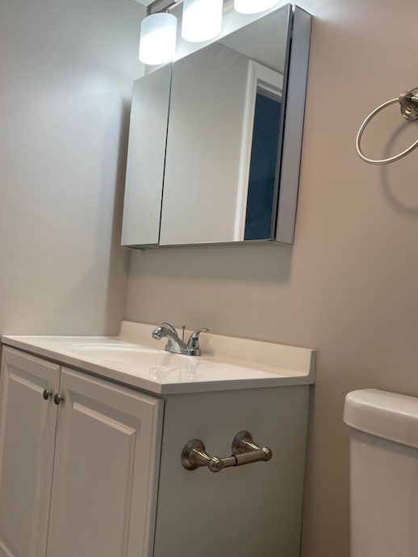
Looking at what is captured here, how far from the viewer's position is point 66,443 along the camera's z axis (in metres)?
1.27

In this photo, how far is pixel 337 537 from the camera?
1206 millimetres

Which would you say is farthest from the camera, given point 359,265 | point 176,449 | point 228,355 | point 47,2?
point 47,2

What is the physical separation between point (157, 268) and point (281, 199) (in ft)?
2.13

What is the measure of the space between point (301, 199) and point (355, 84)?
1.00 ft

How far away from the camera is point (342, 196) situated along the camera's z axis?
129cm

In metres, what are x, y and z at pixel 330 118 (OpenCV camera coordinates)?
(0.31, -0.41, 1.34)

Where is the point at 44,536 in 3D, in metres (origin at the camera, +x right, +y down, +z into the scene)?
(-0.43, 0.67, 1.31)

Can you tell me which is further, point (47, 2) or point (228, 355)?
point (47, 2)

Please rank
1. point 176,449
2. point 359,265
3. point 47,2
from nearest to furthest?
1. point 176,449
2. point 359,265
3. point 47,2

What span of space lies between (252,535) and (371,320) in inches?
22.1

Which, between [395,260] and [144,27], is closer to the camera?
[395,260]

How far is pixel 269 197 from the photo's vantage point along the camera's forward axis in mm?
1382

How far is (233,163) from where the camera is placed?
1541mm

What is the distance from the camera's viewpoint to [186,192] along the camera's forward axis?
1.71 meters

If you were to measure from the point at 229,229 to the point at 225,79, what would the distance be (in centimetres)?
48

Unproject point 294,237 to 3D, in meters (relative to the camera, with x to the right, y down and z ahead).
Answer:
(0.23, -0.11, 1.39)

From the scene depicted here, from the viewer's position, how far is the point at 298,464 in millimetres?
1269

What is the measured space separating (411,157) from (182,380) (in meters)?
0.69

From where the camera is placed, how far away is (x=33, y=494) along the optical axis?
139 cm

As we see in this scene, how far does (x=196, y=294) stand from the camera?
1.68 meters

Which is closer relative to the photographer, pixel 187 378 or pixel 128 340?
pixel 187 378

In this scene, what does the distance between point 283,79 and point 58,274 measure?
996 millimetres
